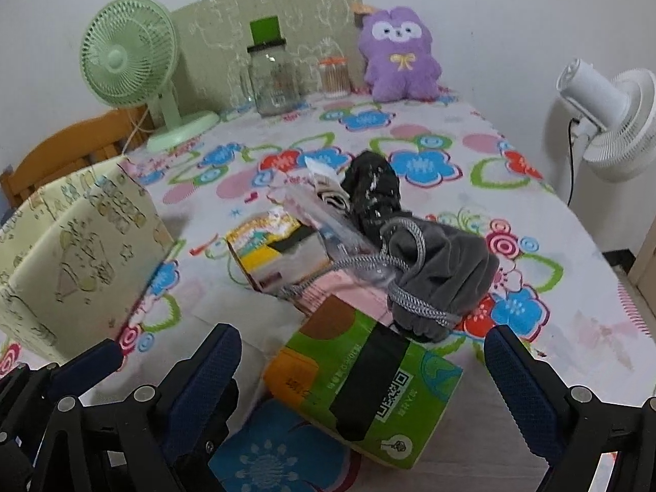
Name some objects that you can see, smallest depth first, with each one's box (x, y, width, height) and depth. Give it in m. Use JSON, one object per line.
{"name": "green box", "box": [264, 296, 198, 173], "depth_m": 0.116}
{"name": "gray drawstring pouch", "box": [282, 216, 217, 126], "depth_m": 0.142}
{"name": "clear plastic packet", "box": [282, 184, 114, 105], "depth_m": 0.187}
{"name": "black plastic bag", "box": [341, 151, 61, 96], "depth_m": 0.209}
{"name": "green box", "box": [250, 16, 31, 29], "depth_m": 0.438}
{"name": "purple plush toy", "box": [358, 7, 83, 95], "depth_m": 0.475}
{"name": "glass jar", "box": [247, 38, 53, 78], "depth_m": 0.482}

